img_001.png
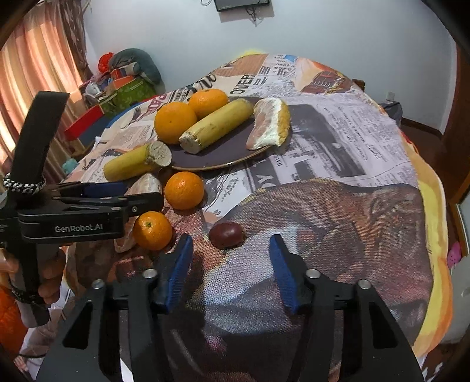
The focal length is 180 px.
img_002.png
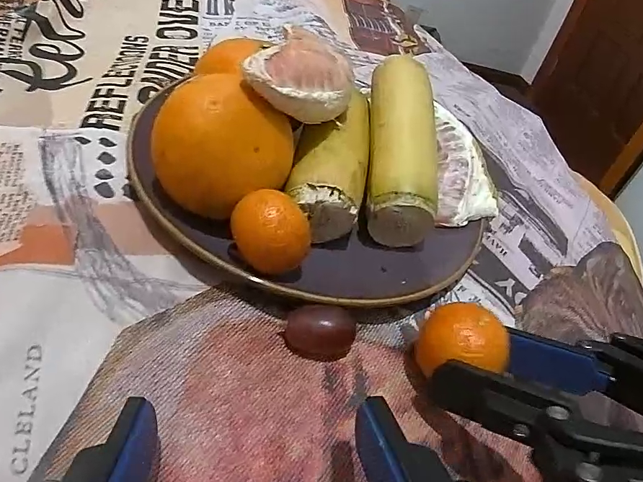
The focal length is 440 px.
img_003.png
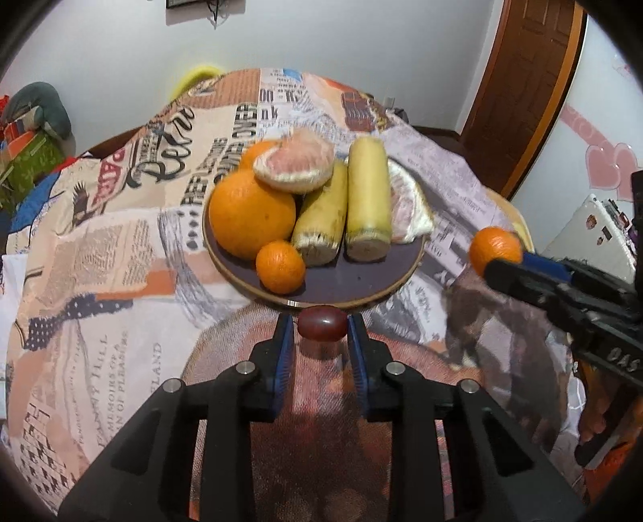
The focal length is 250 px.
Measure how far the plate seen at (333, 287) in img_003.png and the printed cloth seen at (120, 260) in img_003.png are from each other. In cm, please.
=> 18.1 centimetres
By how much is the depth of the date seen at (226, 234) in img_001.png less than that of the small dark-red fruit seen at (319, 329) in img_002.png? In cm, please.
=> 3.2 centimetres
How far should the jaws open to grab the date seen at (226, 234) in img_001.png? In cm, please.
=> 2.8 centimetres
